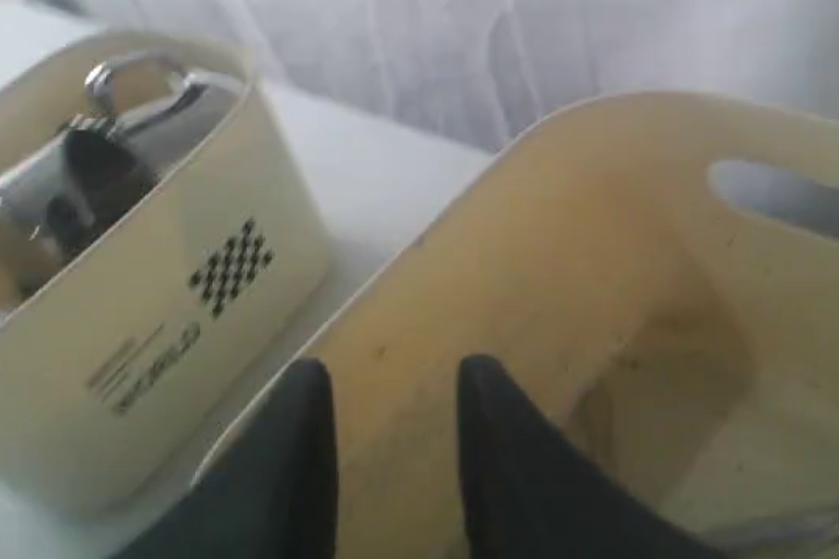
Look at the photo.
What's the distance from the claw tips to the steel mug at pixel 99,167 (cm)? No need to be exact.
Around 32 centimetres

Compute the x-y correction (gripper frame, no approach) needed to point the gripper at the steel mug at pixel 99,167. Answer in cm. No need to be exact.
14 centimetres left, 4 centimetres down

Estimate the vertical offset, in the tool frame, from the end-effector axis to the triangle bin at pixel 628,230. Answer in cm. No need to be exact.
6 centimetres down

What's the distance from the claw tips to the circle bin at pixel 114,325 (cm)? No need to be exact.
Around 25 centimetres

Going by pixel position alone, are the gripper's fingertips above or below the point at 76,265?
Below

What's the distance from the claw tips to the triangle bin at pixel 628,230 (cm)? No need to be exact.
Around 25 centimetres

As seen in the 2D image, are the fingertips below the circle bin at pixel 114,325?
Yes

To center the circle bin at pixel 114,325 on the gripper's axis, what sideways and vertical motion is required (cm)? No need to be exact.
11 centimetres left, 10 centimetres down

